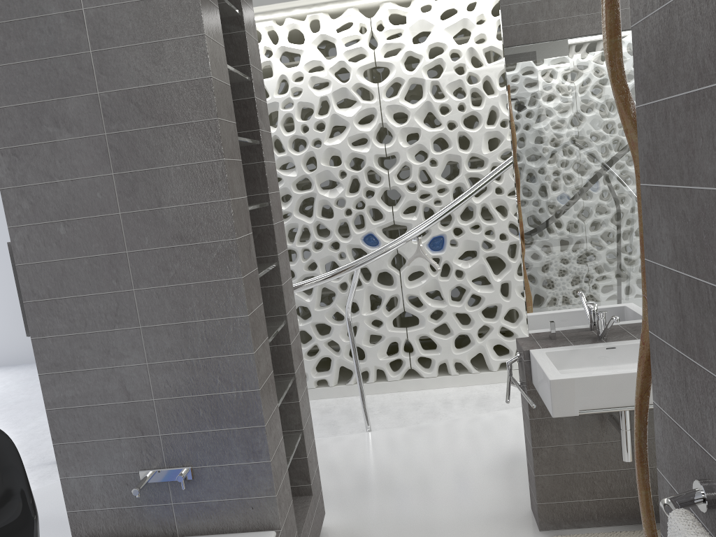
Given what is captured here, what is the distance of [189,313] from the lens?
2.15 metres

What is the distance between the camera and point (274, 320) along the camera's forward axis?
2724 mm

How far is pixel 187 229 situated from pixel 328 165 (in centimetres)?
302

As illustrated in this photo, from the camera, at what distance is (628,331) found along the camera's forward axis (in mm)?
2744

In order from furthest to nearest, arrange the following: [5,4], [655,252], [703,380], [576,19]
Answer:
[576,19], [5,4], [655,252], [703,380]

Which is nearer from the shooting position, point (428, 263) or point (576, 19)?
point (576, 19)

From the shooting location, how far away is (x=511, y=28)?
8.50ft

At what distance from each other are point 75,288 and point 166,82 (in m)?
0.78

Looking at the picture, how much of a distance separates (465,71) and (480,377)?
2458 mm

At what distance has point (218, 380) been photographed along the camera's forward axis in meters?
2.17

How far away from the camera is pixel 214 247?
2101 mm

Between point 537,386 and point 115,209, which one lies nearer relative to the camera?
point 115,209

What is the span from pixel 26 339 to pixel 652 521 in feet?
26.6

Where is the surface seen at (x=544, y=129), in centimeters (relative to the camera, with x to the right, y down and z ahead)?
(79, -59, 264)

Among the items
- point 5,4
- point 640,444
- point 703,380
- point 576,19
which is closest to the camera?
point 703,380

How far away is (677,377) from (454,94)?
523 cm

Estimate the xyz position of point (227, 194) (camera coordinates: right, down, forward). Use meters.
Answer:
(-0.43, -0.25, 2.07)

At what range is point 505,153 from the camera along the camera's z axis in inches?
277

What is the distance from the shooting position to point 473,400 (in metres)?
4.84

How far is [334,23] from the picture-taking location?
15.8 ft

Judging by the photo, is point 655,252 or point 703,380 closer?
point 703,380

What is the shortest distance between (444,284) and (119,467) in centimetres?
326

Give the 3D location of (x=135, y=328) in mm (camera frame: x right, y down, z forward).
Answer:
(-779, 212, 2169)
